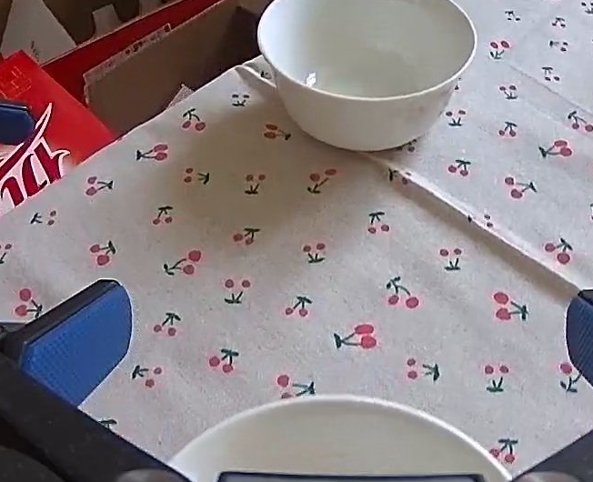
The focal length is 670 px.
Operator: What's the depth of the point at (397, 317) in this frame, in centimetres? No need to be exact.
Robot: I'd estimate 29cm.
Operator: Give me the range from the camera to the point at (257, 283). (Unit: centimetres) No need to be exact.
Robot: Estimated at 30cm.
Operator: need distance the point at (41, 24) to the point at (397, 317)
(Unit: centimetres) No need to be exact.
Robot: About 77cm apart.
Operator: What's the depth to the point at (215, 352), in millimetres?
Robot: It's roughly 284mm from the lens.
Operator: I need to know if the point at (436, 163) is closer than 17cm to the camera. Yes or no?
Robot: No
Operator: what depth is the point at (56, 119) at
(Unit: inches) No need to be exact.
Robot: 23in from the camera.
